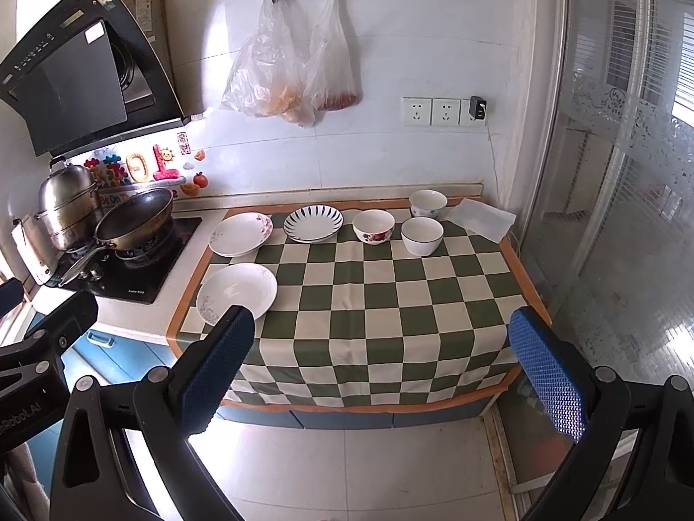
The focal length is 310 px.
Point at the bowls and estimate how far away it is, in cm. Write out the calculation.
Location: (422, 236)
Endpoints: (401, 236), (442, 236)
Apparent span = 442 - 401 = 41 px
True span ≈ 10.6 cm
Distance from the camera = focal length × true span / apparent span = 310 × 10.6 / 41 = 80.1 cm
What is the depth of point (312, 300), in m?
0.67
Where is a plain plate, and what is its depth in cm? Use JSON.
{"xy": [236, 293], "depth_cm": 67.6}
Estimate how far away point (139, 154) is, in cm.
83.3
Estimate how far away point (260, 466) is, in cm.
85.2
